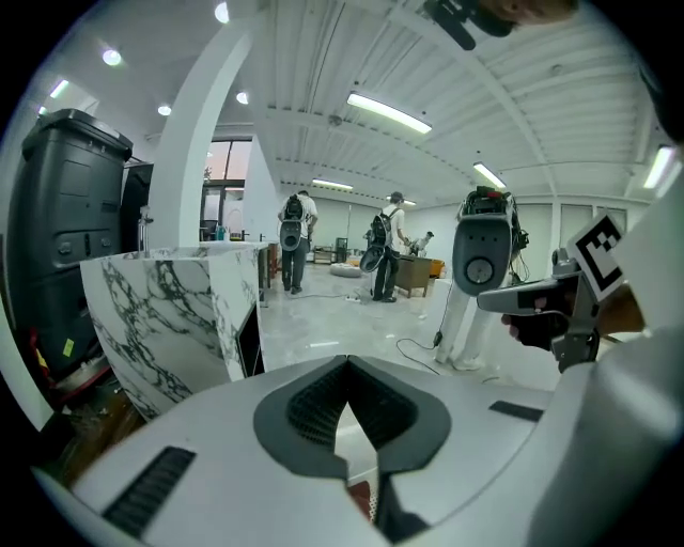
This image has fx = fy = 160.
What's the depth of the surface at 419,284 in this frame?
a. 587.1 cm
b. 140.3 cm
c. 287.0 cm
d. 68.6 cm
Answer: c
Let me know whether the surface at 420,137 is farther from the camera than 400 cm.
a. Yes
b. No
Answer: b
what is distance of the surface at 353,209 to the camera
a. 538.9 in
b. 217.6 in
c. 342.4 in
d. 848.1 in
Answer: b
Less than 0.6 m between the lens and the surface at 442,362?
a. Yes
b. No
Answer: b
